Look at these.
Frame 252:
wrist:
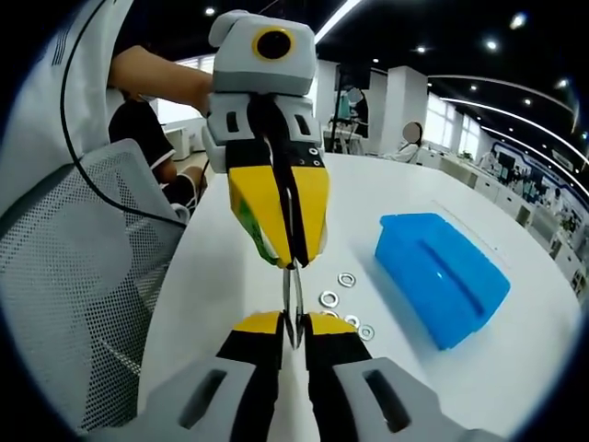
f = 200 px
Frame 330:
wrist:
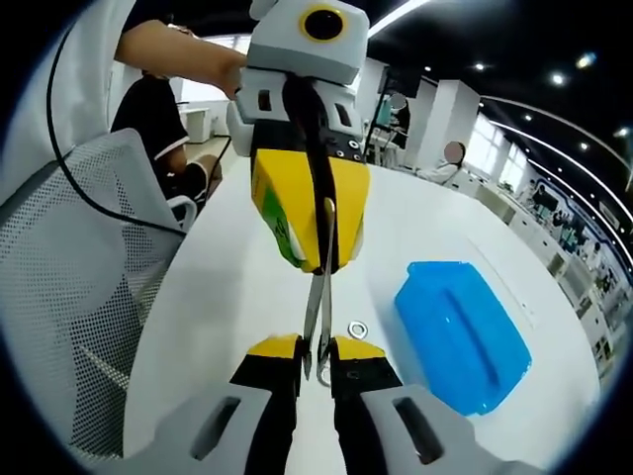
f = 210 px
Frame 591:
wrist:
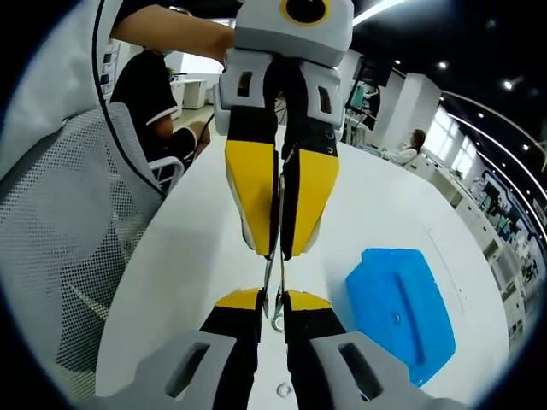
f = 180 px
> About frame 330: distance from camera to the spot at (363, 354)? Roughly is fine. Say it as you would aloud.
eight centimetres
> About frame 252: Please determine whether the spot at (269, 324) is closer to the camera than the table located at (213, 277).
yes
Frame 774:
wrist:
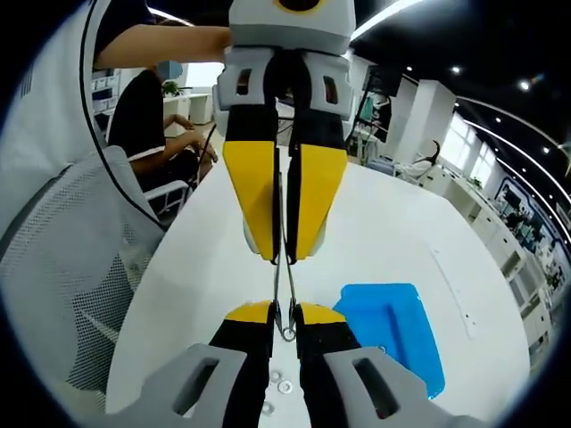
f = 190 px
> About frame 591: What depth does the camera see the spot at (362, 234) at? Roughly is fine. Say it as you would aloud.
twenty-eight centimetres
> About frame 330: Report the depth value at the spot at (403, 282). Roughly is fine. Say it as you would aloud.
twenty-five centimetres
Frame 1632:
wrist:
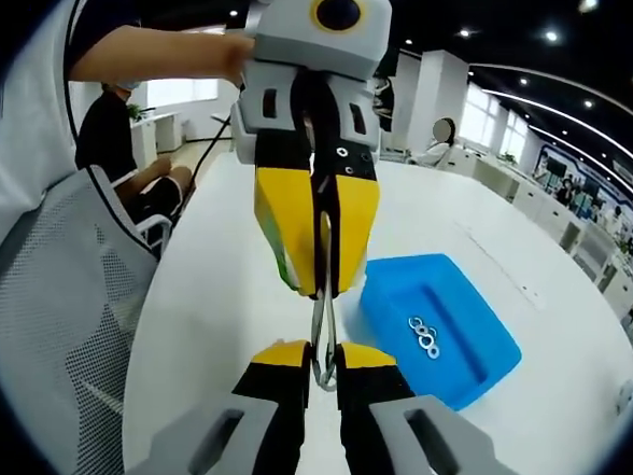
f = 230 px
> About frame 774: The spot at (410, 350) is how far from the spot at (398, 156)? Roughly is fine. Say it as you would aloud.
four hundred thirty-seven centimetres
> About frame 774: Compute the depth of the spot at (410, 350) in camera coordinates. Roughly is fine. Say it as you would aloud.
sixteen centimetres
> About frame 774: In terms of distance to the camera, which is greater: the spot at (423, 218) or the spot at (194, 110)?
the spot at (194, 110)
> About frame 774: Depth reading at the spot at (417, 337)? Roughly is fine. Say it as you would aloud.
seventeen centimetres
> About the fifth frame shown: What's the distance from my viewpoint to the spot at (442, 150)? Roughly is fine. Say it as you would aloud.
one hundred seventy-one centimetres
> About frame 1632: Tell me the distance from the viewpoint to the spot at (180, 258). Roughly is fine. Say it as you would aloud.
twenty-seven centimetres
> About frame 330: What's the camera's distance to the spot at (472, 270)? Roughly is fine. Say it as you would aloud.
twenty-two centimetres
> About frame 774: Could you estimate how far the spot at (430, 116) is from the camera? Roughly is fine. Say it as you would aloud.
two hundred fifty-six centimetres
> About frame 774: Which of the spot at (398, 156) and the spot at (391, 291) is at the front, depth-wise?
the spot at (391, 291)
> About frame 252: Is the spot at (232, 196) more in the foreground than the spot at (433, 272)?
yes
